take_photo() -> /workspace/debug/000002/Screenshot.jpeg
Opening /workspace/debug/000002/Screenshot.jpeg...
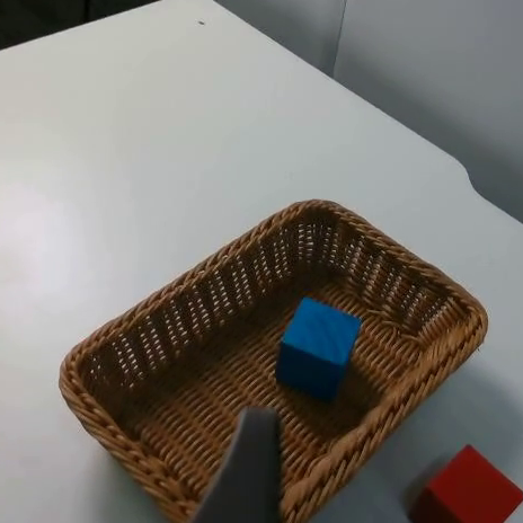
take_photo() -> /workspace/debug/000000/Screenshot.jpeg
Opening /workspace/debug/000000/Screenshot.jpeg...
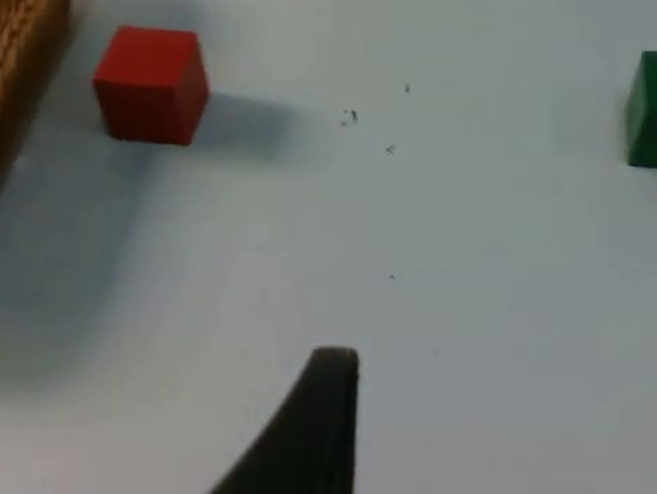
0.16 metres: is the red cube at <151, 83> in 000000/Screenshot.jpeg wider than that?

No

